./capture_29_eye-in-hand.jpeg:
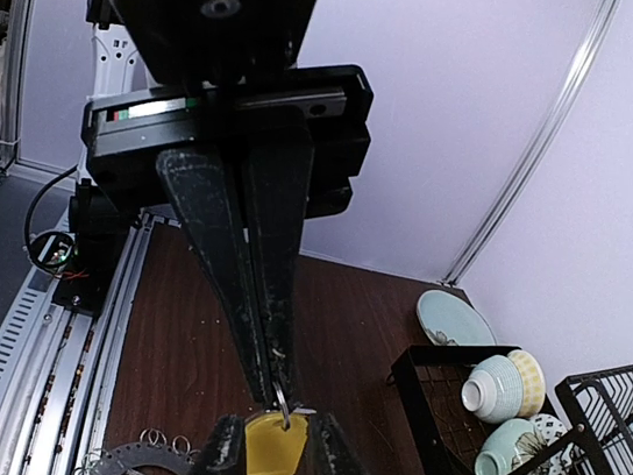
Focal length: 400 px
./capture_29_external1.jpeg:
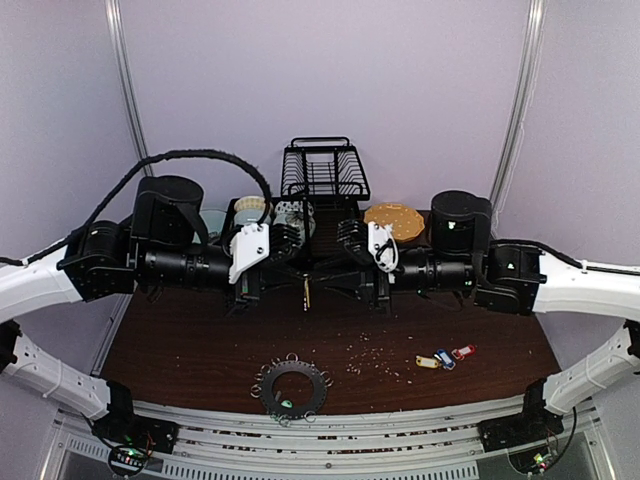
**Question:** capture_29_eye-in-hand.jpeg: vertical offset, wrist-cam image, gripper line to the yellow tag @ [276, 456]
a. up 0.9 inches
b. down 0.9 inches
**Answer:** b

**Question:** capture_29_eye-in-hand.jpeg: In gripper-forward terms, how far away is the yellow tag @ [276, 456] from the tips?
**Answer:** 0.2 inches

